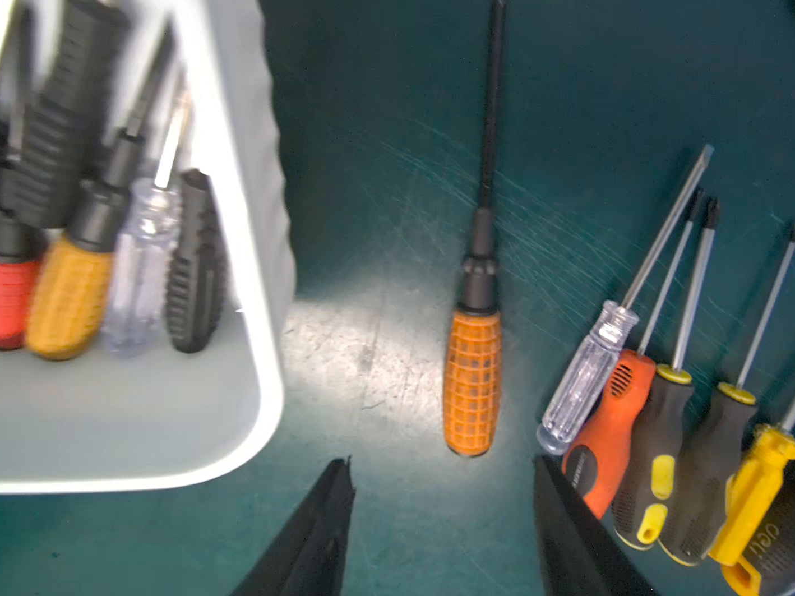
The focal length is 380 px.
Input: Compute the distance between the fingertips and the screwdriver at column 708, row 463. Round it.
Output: 0.14 m
